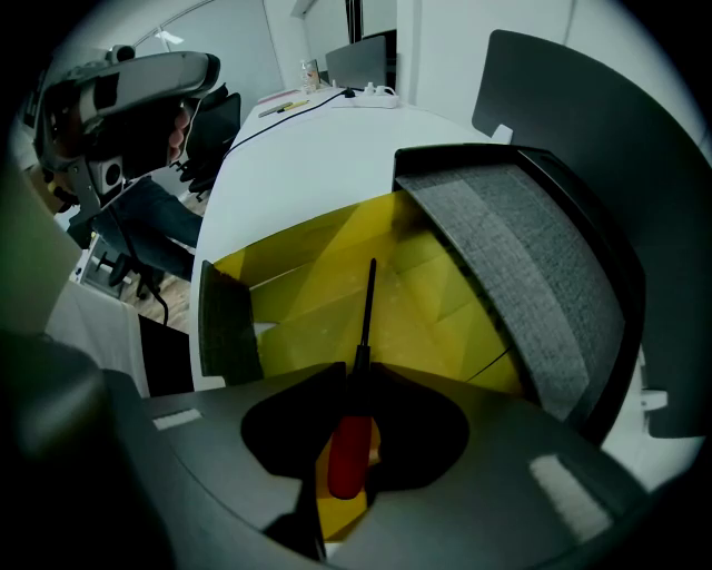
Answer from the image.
<question>What's the distance to the open drawer at x=302, y=305 from the camera position in millimeters? Answer in JSON.</question>
<answer>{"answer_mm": 134}</answer>
<question>Is the gap between the camera and the spot at pixel x=468, y=349 smaller than 72 mm? Answer in JSON.</question>
<answer>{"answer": false}</answer>
<question>Tell me which of the spot at pixel x=486, y=307 and the spot at pixel x=278, y=206 sits nearer to the lens. Answer in JSON.</question>
<answer>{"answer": "spot at pixel x=486, y=307"}</answer>
<question>How far does the spot at pixel x=320, y=351 lie from the point of view of this shot in millimeters? Answer in JSON.</question>
<answer>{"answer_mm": 118}</answer>
<question>depth of the spot at pixel x=345, y=316
Measure in millimeters. Answer in JSON.</question>
<answer>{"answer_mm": 128}</answer>
